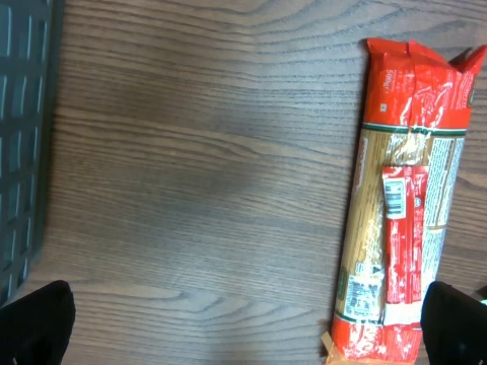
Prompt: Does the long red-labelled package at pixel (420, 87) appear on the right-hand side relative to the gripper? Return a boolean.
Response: true

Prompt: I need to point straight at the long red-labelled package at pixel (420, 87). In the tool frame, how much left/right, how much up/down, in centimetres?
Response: right 13.4 centimetres, up 2.9 centimetres

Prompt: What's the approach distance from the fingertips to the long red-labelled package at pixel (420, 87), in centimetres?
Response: 18.2 centimetres

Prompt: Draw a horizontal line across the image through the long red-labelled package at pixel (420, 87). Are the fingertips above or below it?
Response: below

